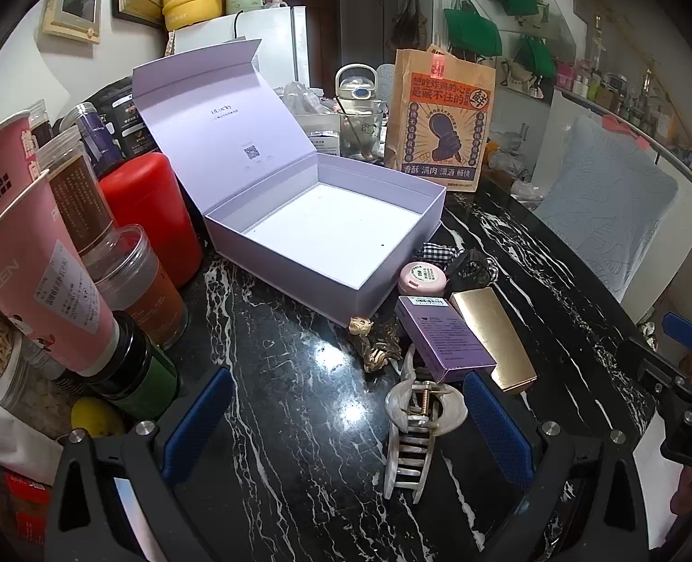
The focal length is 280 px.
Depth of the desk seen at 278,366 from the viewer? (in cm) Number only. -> 23.6
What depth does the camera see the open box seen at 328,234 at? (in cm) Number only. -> 35.9
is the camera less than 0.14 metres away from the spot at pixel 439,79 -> No.
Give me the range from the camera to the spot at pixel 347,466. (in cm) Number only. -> 17.6
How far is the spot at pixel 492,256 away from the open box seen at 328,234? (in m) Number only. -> 0.219
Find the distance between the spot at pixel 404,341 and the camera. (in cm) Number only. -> 25.2
